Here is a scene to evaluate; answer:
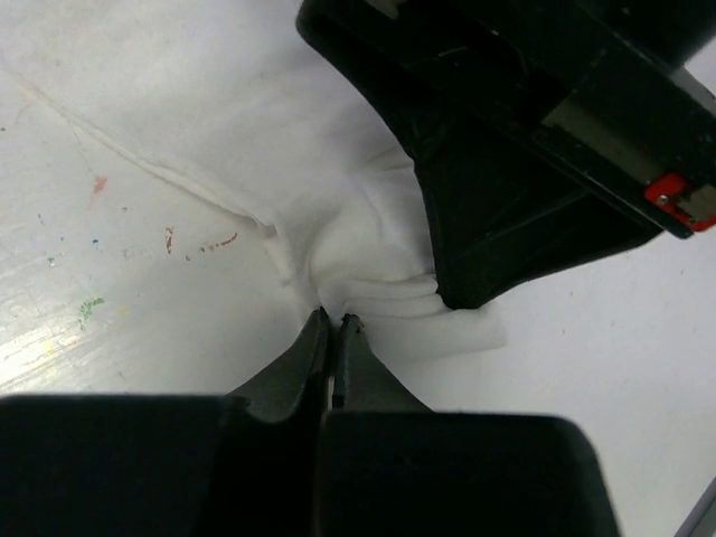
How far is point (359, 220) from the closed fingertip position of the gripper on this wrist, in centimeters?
4.1

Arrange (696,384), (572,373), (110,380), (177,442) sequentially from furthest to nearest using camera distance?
(696,384) > (572,373) > (110,380) > (177,442)

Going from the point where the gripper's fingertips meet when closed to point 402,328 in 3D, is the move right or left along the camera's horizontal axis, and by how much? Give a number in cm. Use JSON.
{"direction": "right", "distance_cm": 2.3}

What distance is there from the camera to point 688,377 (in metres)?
0.23

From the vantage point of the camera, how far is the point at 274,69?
0.17m

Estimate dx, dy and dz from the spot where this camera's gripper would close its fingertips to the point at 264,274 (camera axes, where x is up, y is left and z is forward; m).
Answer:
(0.017, 0.026, 0.004)

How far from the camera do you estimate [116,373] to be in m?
0.13

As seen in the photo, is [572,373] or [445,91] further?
[572,373]

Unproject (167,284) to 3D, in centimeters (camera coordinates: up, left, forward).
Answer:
(-0.4, 6.1, 14.1)

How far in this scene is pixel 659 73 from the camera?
0.07 metres

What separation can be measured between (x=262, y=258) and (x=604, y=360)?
0.17 metres

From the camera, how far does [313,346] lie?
11.0 cm

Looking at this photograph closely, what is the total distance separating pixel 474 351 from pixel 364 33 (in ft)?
0.44

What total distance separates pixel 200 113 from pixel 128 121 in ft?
0.08

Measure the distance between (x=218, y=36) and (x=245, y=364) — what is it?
12.1 centimetres

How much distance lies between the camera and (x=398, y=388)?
0.08 meters

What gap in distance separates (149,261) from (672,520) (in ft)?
0.84

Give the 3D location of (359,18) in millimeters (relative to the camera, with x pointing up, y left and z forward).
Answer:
(48, -1, 83)

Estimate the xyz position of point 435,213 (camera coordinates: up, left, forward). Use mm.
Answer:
(18, -24, 132)

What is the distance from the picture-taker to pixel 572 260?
128 millimetres

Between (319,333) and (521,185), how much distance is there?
67 mm

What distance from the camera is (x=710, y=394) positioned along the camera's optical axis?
0.23 metres

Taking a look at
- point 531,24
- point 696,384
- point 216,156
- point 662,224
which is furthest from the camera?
point 696,384

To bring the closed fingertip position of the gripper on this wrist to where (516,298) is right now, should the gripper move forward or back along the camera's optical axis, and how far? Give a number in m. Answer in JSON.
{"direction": "forward", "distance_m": 0.044}

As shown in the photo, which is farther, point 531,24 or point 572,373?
point 572,373

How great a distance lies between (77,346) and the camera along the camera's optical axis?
129 millimetres

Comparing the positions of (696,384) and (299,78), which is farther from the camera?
(696,384)
